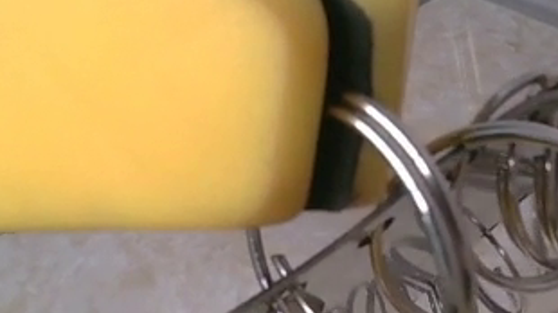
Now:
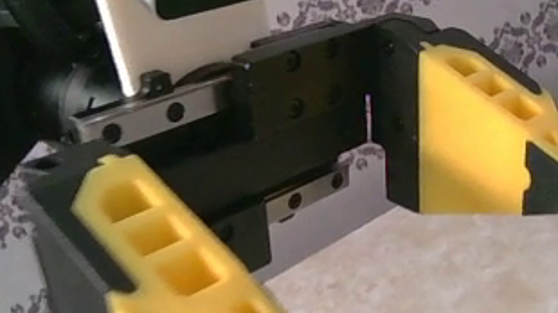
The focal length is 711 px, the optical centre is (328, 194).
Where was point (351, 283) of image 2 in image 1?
hidden
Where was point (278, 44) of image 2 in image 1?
moved
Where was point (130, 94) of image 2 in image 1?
out of view
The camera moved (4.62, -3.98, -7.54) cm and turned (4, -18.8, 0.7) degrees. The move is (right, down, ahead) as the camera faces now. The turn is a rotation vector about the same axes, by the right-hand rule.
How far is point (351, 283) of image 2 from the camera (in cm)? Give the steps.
In image 1: hidden, so can't triangulate
Estimated depth ≈ 71.0 cm
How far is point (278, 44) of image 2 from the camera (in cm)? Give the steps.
In image 1: it moved, so can't triangulate
Estimated depth ≈ 21.8 cm
